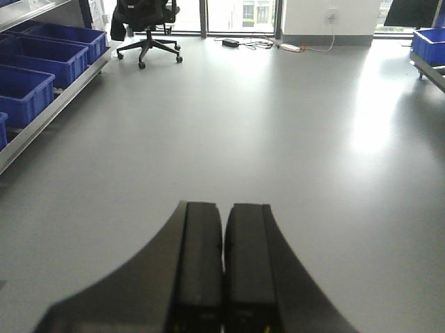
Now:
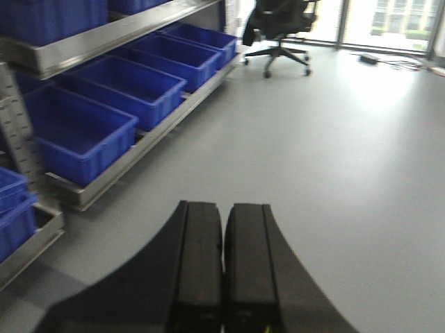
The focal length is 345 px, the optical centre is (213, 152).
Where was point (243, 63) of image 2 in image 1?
[117, 57]
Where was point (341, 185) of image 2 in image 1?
[223, 146]
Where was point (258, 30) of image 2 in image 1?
[127, 26]
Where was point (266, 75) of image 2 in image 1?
[141, 66]
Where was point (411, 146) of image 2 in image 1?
[270, 108]
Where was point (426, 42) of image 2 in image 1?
[272, 24]
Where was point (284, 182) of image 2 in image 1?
[176, 153]
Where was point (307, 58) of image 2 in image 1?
[177, 47]
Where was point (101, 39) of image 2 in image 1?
out of view
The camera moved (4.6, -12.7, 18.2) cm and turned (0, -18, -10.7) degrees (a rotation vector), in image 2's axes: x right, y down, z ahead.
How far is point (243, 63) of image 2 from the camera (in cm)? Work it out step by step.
Match in image 1: (117, 57)
Lens distortion: small
With the camera's turn undone = (117, 57) rotated by (0, 18, 10.7) degrees = (246, 54)
Parallax in y = 54 − 63 = -9 px, too small to triangulate
Estimated depth ≈ 324.2 cm
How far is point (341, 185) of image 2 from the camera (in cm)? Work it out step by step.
Match in image 1: (223, 146)
Lens distortion: small
With the camera's turn undone = (223, 146) rotated by (0, 18, 10.7) degrees = (337, 158)
Parallax in y = 158 − 185 = -27 px
Pixels from centre = 158 − 152 = 6 px
Depth = (focal length × move down − pixels from centre × move ahead) ÷ parallax = (345 × (-12.7) − 6 × 18.2) ÷ (-27) = (-4381.5 − 109.2) ÷ (-27) = -4490.7 ÷ (-27) = 166.3 cm
